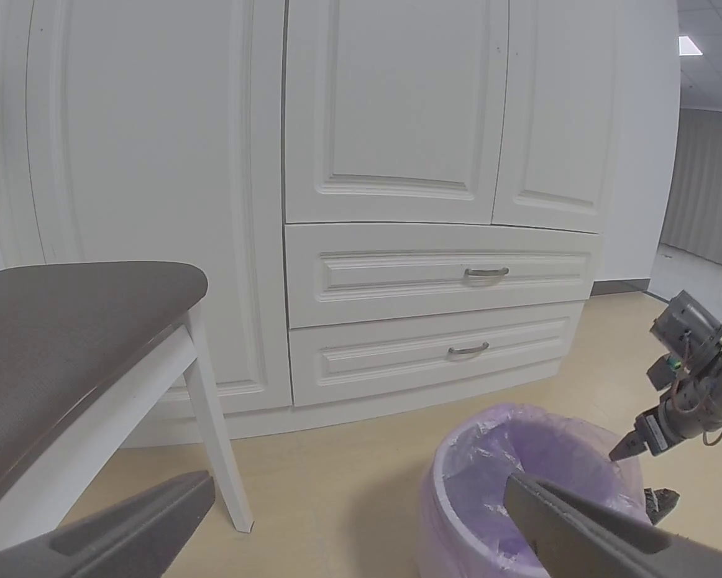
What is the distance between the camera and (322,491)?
51.9cm

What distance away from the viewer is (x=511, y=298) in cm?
69.5

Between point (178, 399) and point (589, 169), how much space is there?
3.376 ft

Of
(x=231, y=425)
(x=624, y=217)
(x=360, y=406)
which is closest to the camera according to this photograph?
(x=231, y=425)

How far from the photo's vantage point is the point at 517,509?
0.245 feet

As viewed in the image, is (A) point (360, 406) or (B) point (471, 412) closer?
(A) point (360, 406)

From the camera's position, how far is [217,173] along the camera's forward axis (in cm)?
44.3

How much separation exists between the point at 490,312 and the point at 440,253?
20.6 centimetres

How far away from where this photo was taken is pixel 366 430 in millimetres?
678

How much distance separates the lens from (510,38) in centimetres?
49.7

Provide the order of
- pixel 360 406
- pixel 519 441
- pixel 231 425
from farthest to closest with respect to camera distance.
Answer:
pixel 360 406, pixel 231 425, pixel 519 441

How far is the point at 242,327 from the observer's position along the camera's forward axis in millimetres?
535

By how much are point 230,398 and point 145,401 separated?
38.4 centimetres

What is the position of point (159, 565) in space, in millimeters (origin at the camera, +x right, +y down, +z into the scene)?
(-51, 68, 54)

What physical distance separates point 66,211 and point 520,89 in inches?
32.05

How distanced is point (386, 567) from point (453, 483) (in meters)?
0.225

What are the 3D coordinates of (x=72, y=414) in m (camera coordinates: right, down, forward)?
(-0.169, 0.069, 0.138)

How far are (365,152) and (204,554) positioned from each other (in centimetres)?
69.3

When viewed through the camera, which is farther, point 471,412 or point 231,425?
point 471,412

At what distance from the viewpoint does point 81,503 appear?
399 mm

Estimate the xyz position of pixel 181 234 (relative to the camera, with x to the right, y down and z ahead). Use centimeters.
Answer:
(-27.4, -8.8, 45.4)

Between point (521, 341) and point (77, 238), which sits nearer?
point (77, 238)

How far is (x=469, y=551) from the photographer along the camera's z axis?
225 millimetres
